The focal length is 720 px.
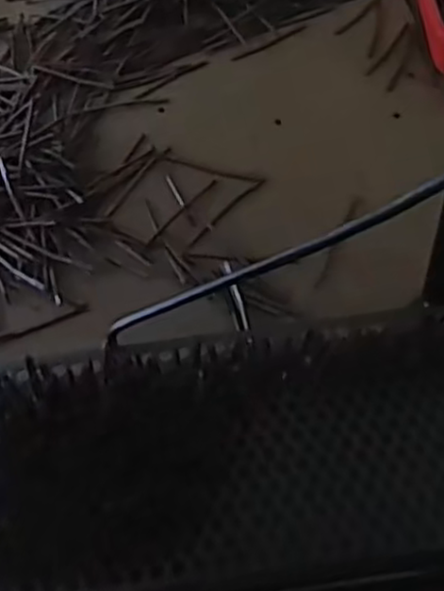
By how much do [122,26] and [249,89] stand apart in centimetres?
16.1

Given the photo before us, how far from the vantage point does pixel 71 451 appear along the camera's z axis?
451 millimetres

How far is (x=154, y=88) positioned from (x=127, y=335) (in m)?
0.271

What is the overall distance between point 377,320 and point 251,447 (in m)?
0.182

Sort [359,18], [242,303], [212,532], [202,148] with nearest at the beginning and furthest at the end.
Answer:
1. [212,532]
2. [242,303]
3. [202,148]
4. [359,18]

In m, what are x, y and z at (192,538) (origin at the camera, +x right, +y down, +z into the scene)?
(-0.017, 0.134, 0.445)

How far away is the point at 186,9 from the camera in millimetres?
731

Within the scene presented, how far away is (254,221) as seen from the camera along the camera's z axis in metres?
0.622

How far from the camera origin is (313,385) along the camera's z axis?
1.561ft

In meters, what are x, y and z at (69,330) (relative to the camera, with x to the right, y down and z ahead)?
(-0.122, 0.025, 0.589)

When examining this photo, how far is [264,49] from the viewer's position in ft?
2.360

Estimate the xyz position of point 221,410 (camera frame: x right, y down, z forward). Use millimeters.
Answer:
(-1, 68, 468)

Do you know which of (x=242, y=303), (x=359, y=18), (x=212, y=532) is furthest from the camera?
(x=359, y=18)

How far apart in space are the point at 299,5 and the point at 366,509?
52.9 cm

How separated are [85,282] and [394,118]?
1.086ft

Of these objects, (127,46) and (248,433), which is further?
(127,46)

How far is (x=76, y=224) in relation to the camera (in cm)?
62.6

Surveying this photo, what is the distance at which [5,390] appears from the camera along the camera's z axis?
475mm

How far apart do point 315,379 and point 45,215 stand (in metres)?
0.288

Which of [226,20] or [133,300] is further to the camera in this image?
[226,20]

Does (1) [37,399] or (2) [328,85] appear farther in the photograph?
(2) [328,85]

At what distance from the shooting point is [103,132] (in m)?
0.674

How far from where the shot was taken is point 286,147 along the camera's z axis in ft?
2.177
